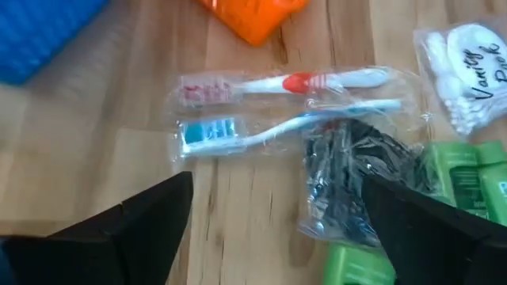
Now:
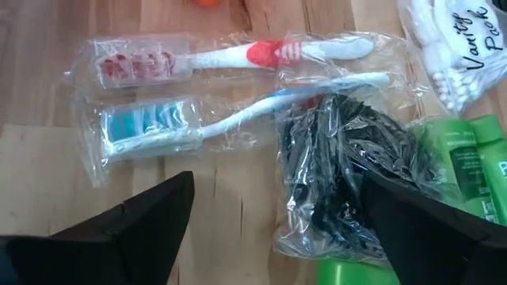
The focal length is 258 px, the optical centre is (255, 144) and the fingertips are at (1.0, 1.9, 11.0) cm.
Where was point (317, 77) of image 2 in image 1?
[337, 103]
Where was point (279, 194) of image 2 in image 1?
[302, 190]
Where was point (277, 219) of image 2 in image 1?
[299, 209]
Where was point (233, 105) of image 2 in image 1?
[270, 122]
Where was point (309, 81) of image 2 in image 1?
[330, 105]
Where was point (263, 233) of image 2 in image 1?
[287, 219]
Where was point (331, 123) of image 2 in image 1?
[344, 142]
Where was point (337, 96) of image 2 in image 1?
[350, 121]
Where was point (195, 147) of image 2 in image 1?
[241, 151]
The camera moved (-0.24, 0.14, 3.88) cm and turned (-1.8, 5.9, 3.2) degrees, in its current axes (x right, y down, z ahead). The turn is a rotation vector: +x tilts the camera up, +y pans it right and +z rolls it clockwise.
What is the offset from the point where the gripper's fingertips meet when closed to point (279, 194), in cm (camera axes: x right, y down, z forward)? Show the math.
In image 1: (302, 190)
Lens distortion: small, but there's too little parallax to triangulate reliably
Depth by eye ≈ 10.5 cm
Right of the camera = (x - centre x) · depth / focal length = (279 - 255) · 10.5 / 258 = 1.0 cm
Down from the camera = (y - centre y) · depth / focal length = (194 - 144) · 10.5 / 258 = 2.0 cm
Offset = (right, down, depth) - fingertips = (1.0, 2.0, 10.5) - (1.0, 1.9, 11.0) = (0.0, 0.1, -0.5) cm
Is that point where the fingertips would close? yes
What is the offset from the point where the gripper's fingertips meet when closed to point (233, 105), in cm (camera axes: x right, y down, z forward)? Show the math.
In image 1: (270, 122)
Lens distortion: small
With the camera's turn undone = (270, 122) rotated by (1.8, -5.9, -3.2) degrees = (242, 114)
Disparity in x = 242 - 233 = 9 px, too small to triangulate
Depth by eye ≈ 10.4 cm
Right of the camera = (x - centre x) · depth / focal length = (233 - 255) · 10.4 / 258 = -0.9 cm
Down from the camera = (y - centre y) · depth / focal length = (105 - 144) · 10.4 / 258 = -1.6 cm
Offset = (right, down, depth) - fingertips = (-0.9, -1.6, 10.4) - (1.0, 1.9, 11.0) = (-1.9, -3.5, -0.6) cm
Is that point where the fingertips would close? no
